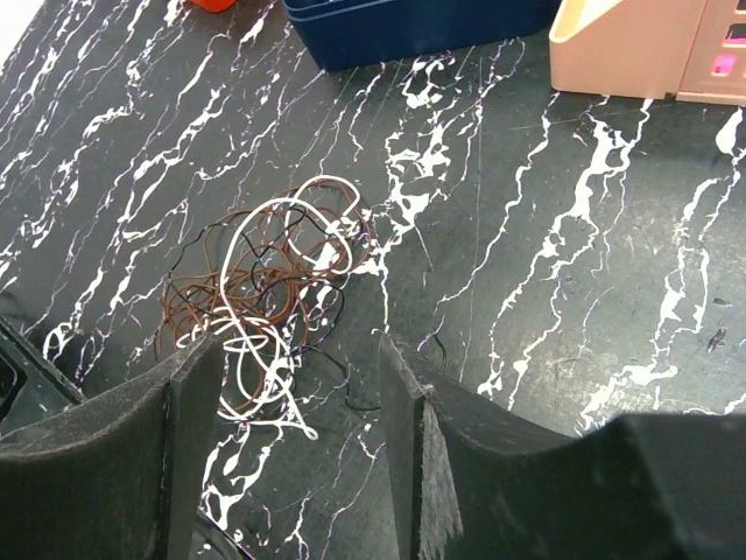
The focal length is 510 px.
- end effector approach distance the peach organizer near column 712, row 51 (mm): 162
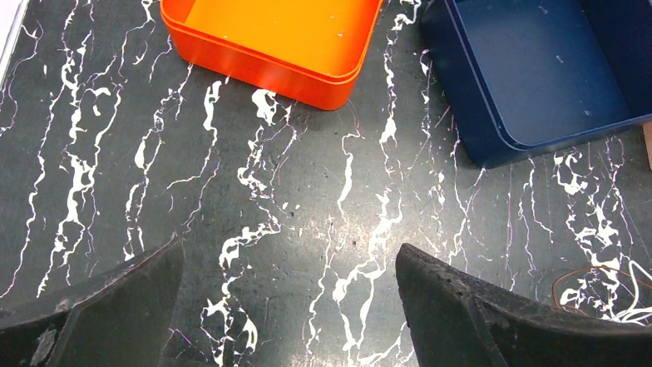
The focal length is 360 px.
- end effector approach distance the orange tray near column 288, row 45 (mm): 275
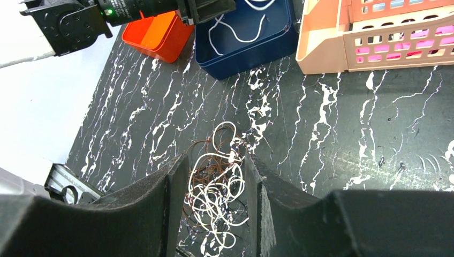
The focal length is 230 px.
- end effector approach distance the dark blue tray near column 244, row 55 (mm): 277
